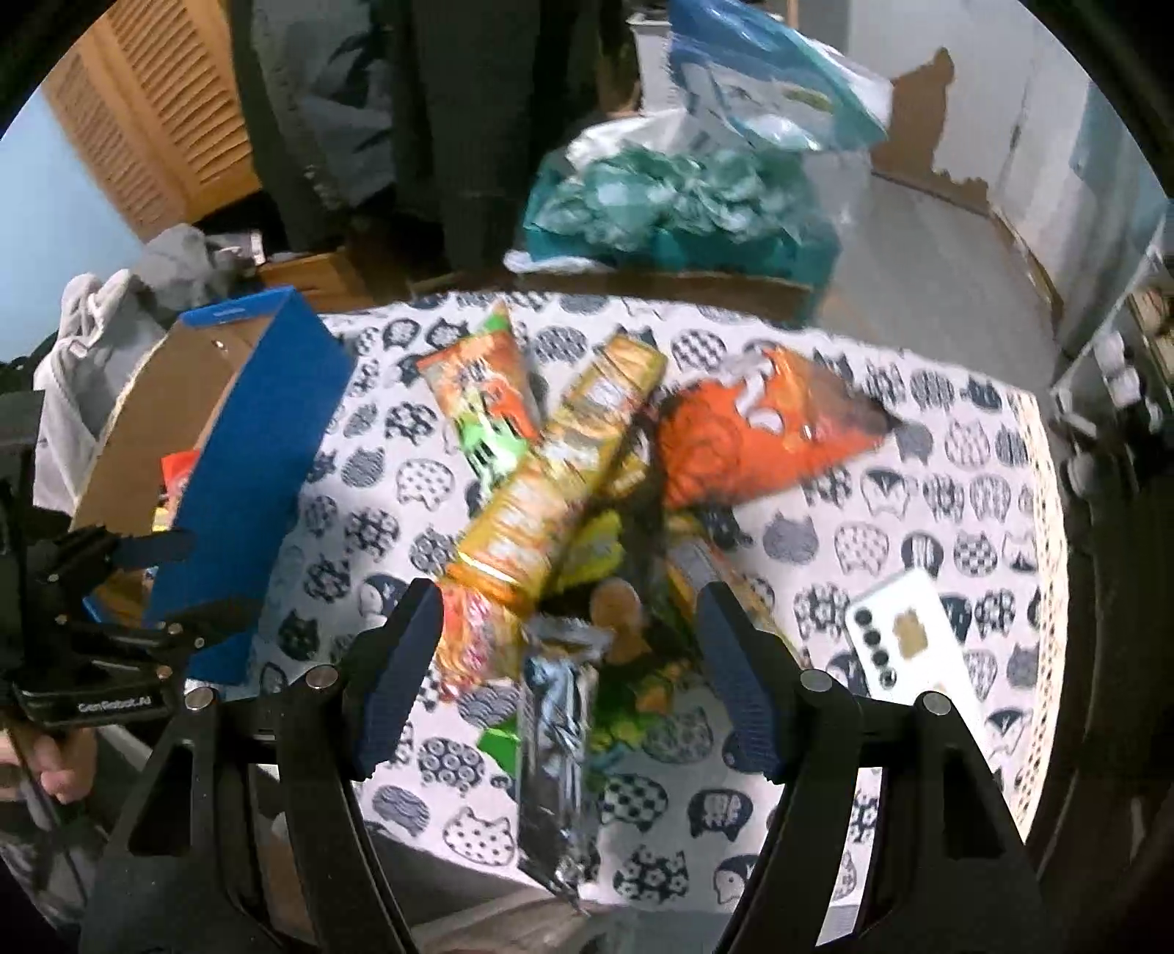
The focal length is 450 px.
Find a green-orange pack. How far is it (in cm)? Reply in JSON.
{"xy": [483, 396], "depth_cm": 25.7}
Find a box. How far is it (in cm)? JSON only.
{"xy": [249, 476], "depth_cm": 27.6}
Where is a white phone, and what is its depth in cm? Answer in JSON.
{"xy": [911, 646], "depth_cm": 21.2}
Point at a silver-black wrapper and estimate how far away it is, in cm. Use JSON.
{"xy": [555, 740], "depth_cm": 16.3}
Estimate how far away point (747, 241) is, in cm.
36.5
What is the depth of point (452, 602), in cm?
24.0
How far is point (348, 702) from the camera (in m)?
0.068
